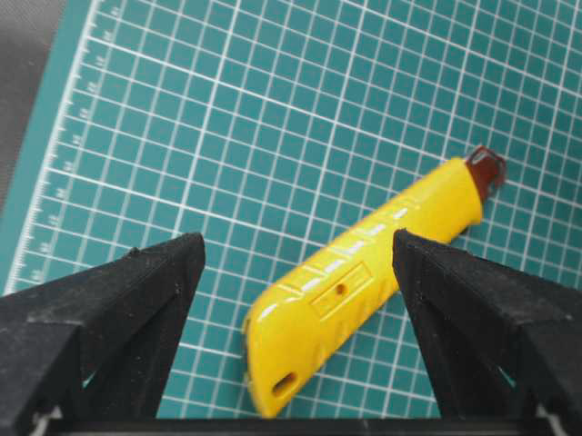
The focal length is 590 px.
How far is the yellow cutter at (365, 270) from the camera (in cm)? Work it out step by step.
True size ≈ 3.1 cm
Edge pixels: (335, 239), (390, 296)
Size in pixels = √((390 − 335)² + (296 − 239)²) = 79 px
Depth = focal length × true size ÷ size in pixels = 590 × 3.1 ÷ 79 = 23.2 cm
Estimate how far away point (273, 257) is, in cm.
23.2
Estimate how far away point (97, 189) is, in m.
0.216
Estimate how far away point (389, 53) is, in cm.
24.5
